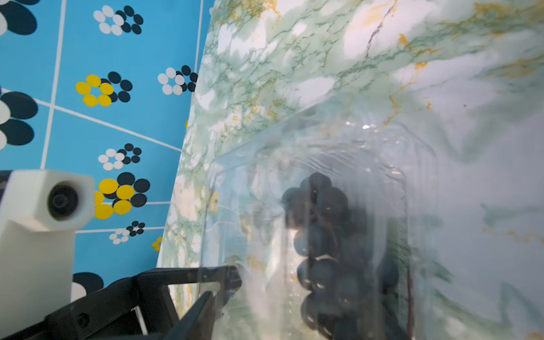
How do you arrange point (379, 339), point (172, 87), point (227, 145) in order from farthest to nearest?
point (172, 87) > point (227, 145) > point (379, 339)

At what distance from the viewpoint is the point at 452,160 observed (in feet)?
0.380

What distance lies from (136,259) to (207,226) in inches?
11.86

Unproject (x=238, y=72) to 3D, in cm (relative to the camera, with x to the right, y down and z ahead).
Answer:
(-4.2, -11.7, 29.2)

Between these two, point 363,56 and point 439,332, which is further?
point 363,56

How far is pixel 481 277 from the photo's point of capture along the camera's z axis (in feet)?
0.331

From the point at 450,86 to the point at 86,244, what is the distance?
56.5 cm

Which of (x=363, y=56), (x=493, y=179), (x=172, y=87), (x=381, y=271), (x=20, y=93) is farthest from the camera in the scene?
(x=172, y=87)

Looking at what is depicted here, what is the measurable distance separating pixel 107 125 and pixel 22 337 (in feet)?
1.143

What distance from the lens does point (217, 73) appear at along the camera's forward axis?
334 mm

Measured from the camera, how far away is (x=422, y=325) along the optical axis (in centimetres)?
11.5

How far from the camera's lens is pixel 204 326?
8.2 centimetres

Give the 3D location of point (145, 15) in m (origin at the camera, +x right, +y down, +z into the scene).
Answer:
(-0.207, -0.236, 0.381)

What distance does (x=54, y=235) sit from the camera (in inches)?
5.37

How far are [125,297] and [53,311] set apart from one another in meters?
0.039

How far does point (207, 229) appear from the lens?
29.6cm

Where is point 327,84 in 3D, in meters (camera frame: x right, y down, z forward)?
(0.046, -0.065, 0.183)

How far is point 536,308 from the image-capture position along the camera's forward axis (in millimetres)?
87

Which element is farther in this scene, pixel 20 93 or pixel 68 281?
pixel 20 93

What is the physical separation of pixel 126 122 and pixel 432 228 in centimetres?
46.2

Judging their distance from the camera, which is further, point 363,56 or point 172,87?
point 172,87

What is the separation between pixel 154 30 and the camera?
39.3 cm

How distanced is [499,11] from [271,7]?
0.210m
